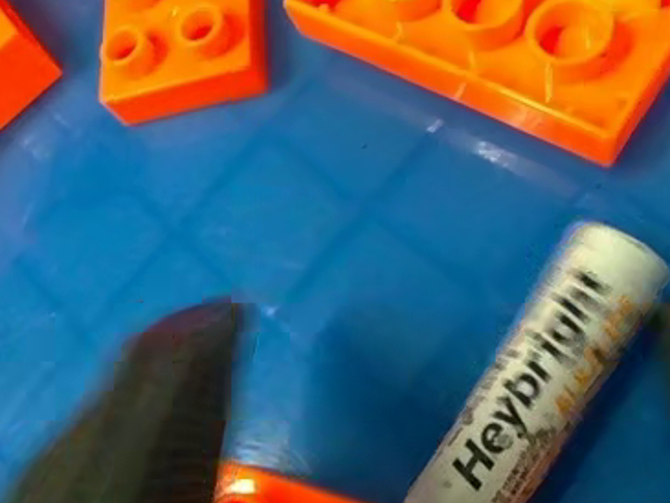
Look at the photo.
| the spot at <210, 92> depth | 13.8 cm |
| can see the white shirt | False |
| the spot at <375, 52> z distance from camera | 12.6 cm |
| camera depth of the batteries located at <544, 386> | 9.6 cm |
